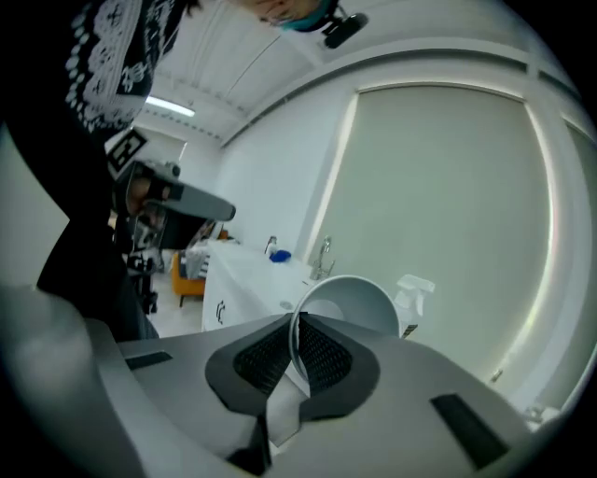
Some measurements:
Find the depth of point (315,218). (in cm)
105.2 centimeters.

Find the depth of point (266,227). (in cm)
124.6 centimeters.

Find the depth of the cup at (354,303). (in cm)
12.0 centimeters.

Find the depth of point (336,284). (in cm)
11.4 centimeters.

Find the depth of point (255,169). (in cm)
159.4 centimeters.

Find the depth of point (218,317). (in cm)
62.8 centimeters.

